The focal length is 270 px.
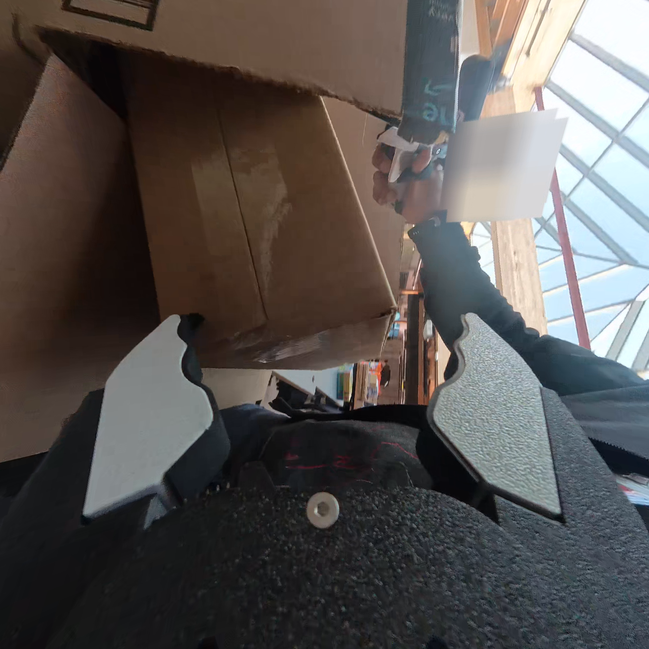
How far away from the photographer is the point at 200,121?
0.150 meters

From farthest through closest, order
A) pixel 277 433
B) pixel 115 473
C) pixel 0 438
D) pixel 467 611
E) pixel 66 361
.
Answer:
1. pixel 277 433
2. pixel 66 361
3. pixel 0 438
4. pixel 115 473
5. pixel 467 611

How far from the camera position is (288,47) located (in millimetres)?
134

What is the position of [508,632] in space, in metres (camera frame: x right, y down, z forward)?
(0.025, 0.042, 0.037)

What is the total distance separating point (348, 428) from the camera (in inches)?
11.36

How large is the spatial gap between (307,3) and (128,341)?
217 millimetres

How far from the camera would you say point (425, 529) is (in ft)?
0.155

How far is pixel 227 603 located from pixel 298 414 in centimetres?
33.7

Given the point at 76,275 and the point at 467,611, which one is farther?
the point at 76,275

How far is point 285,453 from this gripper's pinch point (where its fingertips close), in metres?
0.180

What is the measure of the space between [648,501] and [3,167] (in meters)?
0.400

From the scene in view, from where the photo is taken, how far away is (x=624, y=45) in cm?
448.3

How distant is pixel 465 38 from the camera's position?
14.276 feet

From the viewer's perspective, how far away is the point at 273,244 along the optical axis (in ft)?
0.441

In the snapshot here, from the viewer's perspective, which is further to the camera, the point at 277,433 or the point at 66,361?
the point at 277,433

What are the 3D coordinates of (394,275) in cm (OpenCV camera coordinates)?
(13.0, -9.2, 50.8)

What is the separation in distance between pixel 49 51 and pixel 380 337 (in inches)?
8.69

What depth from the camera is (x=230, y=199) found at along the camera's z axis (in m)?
0.141

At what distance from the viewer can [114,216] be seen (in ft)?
0.551

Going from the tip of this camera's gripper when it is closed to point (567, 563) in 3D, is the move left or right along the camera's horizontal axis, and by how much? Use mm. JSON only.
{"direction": "right", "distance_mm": 42}

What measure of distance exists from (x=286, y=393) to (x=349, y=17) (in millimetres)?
1172

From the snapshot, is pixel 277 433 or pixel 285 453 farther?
pixel 277 433

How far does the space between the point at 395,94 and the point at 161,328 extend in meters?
0.159

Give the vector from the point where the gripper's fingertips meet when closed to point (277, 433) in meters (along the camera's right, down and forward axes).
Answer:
(-0.049, 0.125, 0.142)

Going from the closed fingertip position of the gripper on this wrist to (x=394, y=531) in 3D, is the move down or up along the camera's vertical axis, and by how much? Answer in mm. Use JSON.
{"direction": "down", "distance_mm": 45}

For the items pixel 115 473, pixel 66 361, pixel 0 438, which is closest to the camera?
pixel 115 473

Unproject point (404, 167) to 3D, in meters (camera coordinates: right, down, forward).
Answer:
(0.097, -0.191, 0.330)
